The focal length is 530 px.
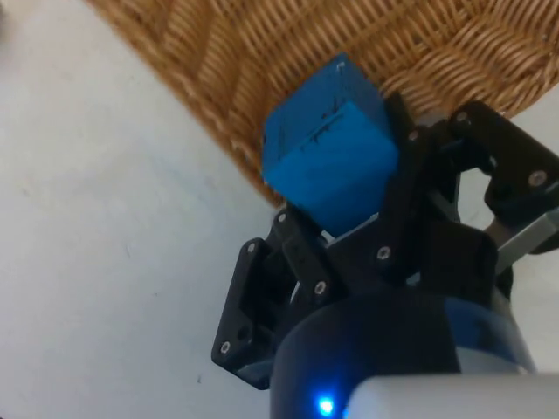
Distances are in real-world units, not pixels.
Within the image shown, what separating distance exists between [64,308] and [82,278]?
0.150 ft

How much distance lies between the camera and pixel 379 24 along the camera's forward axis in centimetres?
28.4

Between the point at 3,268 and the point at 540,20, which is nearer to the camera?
the point at 540,20

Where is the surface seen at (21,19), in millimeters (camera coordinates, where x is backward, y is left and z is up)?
(-302, 146, 112)

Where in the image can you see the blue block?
[331, 161]

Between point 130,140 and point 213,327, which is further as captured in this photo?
point 213,327

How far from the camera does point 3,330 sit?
48.4 centimetres

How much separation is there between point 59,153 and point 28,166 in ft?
0.088

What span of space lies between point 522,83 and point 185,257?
0.268 m

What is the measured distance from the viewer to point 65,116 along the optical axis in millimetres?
340

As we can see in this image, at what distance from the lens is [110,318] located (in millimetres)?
469

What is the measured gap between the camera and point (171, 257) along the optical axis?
419 millimetres

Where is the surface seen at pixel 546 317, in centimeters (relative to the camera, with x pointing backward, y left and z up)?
(-45.0, -22.2, -8.3)

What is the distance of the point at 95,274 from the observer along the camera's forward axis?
0.433 meters

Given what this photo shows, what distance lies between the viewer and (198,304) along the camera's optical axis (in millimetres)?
454

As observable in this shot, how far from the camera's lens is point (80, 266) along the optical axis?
1.403ft

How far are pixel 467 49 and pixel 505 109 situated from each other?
4.3cm

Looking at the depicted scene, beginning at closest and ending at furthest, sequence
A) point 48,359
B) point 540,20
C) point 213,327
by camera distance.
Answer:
point 540,20
point 213,327
point 48,359
